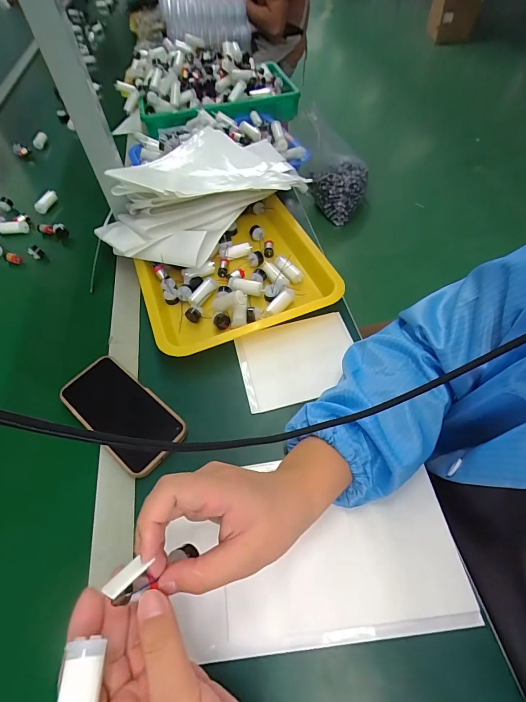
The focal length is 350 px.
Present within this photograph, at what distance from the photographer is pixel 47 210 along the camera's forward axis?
2.377ft

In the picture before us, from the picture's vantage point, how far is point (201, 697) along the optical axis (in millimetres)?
185

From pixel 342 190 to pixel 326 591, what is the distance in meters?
1.887

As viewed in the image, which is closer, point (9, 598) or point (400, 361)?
point (400, 361)

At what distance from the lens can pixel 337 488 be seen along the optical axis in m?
0.301

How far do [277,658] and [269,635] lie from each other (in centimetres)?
1.6

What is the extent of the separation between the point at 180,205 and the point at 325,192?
4.928 feet

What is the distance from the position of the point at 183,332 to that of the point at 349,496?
0.299 meters

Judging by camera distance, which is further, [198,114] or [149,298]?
[198,114]

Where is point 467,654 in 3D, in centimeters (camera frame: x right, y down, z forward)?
(16.1, 23.8, 27.7)

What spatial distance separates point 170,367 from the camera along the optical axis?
43.8 cm

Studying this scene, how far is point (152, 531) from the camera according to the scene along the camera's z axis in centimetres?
21.6

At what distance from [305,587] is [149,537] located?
178mm

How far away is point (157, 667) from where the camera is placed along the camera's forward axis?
0.191 meters

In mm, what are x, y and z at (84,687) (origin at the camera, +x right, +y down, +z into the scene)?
(-91, 172, 181)

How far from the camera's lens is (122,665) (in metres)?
0.219

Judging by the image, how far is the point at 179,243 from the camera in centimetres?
51.5

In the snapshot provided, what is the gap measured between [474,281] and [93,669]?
0.390m

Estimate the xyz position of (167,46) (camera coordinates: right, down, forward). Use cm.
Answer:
(-29.0, -92.2, 106.8)

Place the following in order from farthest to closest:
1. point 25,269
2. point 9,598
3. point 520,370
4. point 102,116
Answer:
point 25,269, point 102,116, point 9,598, point 520,370

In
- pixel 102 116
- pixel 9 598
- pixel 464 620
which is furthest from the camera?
pixel 102 116

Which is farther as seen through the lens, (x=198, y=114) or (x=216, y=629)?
(x=198, y=114)

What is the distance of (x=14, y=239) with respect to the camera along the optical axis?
70.2 centimetres
